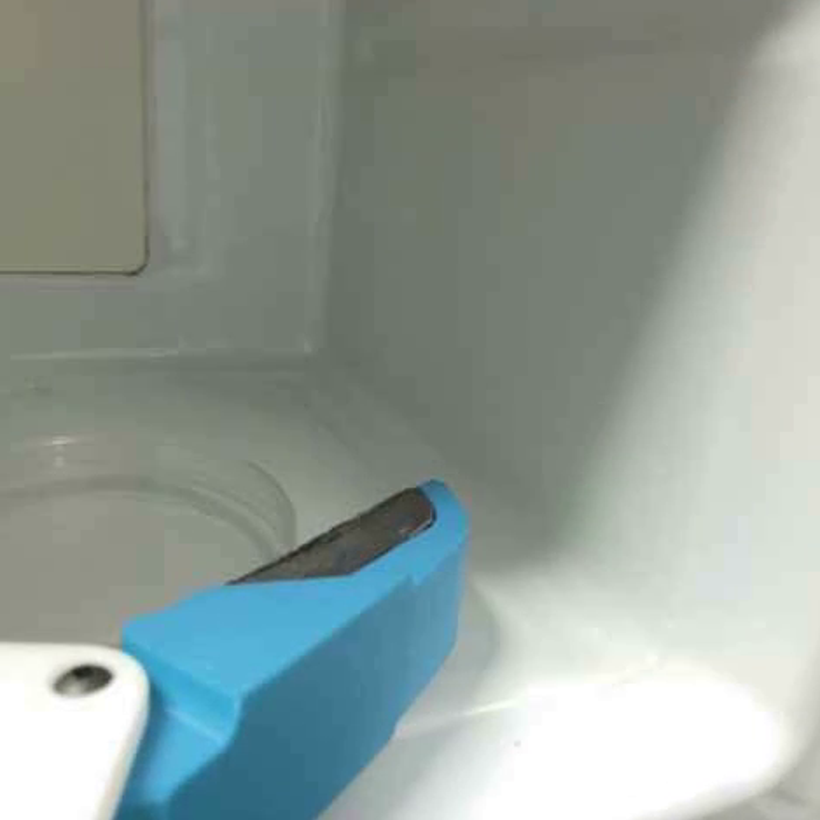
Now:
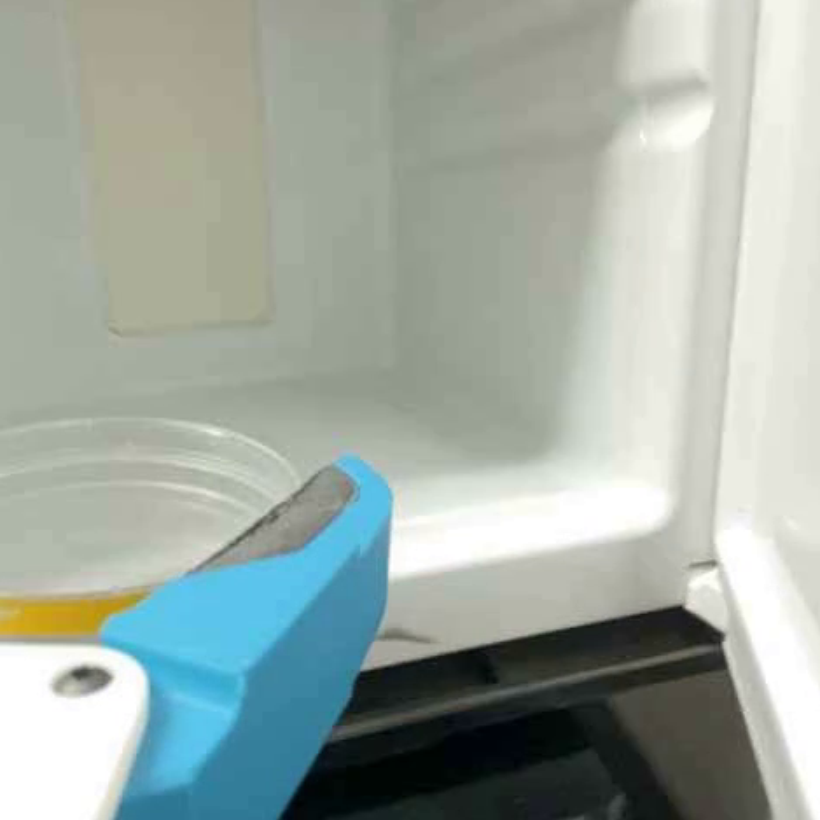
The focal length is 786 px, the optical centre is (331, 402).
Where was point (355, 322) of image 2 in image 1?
[268, 289]
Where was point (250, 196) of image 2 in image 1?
[125, 87]
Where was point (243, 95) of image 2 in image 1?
out of view
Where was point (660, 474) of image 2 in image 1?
[782, 692]
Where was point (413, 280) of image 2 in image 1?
[355, 241]
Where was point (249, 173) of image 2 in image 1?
[124, 51]
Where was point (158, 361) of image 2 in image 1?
out of view
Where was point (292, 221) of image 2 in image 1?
[187, 132]
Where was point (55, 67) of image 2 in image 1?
out of view
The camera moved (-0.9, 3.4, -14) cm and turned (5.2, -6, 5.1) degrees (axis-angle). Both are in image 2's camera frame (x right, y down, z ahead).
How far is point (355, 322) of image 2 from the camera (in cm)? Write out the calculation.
In image 1: (268, 289)
Lens distortion: small
Corrected for the turn = (268, 289) rotated by (-5.2, 6, -5.1) degrees = (344, 364)
Disparity in y = 364 - 322 = 42 px
Pixels from centre = 364 - 402 = -38 px
Depth = (focal length * move down - pixels from centre * move ahead) / disparity = (786 * 3.4 - (-38) * (-14)) / 42 = (2672.4 - 532) / 42 = 2140.4 / 42 = 51.0 cm
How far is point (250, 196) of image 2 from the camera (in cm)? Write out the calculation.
In image 1: (125, 87)
Lens distortion: small
Corrected for the turn = (125, 87) rotated by (-5.2, 6, -5.1) degrees = (193, 188)
Disparity in x = 193 - 250 = -57 px
Pixels from centre = 193 - 331 = -138 px
Depth = (focal length * move right - pixels from centre * move ahead) / disparity = (786 * (-0.9) - (-138) * (-14)) / (-57) = (-707.4 - 1932) / (-57) = -2639.4 / (-57) = 46.3 cm
